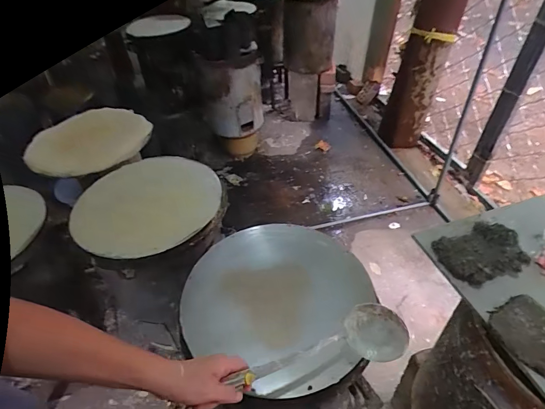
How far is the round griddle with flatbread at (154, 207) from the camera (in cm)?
97.0
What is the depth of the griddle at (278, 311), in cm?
74.0
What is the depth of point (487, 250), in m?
0.646
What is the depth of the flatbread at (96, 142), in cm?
124.6
